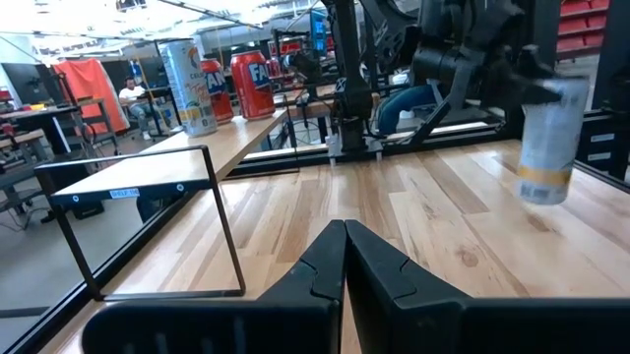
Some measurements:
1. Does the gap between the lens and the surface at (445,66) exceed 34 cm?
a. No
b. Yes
b
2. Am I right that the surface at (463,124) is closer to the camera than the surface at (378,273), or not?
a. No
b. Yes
a
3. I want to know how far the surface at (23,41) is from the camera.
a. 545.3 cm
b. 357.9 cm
b
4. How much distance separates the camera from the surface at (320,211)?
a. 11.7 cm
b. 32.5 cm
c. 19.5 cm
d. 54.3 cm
d
